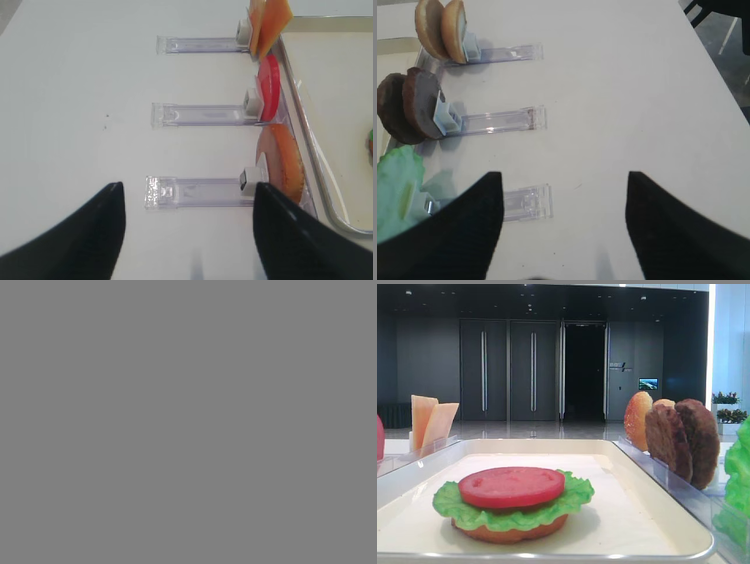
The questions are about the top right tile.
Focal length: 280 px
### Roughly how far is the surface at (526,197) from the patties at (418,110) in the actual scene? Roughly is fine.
About 158 mm.

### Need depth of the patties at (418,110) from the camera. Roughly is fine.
About 327 mm.

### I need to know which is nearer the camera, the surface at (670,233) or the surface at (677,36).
The surface at (670,233).

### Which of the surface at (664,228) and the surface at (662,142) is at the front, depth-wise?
The surface at (664,228).

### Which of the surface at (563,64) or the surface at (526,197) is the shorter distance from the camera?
The surface at (526,197).

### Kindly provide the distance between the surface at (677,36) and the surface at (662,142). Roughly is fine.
About 230 mm.

